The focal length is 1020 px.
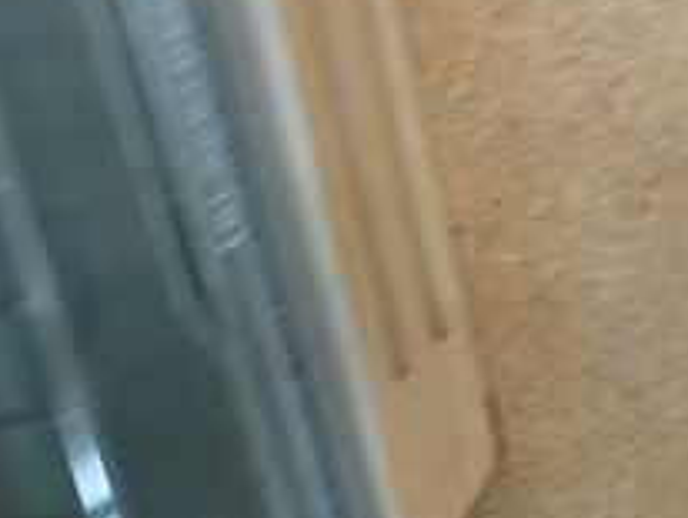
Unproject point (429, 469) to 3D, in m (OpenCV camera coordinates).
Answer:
(0.021, 0.051, 0.246)

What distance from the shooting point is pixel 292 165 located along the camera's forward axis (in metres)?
0.21

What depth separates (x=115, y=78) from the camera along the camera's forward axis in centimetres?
19.4

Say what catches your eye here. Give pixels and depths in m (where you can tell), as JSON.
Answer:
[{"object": "pale wooden stand", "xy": [385, 215], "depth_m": 0.242}, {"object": "oven", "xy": [35, 248]}]

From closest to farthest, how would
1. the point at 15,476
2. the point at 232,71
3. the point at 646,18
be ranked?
1. the point at 15,476
2. the point at 232,71
3. the point at 646,18

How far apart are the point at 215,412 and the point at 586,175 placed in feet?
0.36

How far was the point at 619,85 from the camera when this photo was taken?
0.24m

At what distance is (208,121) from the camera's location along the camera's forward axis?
0.20 metres

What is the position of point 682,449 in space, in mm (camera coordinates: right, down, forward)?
(88, 49, 264)

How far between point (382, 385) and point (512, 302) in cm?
5.9

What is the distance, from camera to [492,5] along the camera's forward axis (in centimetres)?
25.3

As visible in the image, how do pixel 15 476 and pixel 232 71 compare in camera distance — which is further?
pixel 232 71

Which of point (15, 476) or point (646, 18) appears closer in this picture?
point (15, 476)

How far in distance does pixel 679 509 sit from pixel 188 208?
156 mm

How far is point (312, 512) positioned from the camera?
0.22 m

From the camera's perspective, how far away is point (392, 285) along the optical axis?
0.24 m

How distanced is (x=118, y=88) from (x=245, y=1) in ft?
0.10

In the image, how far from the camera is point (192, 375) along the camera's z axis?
20.7cm
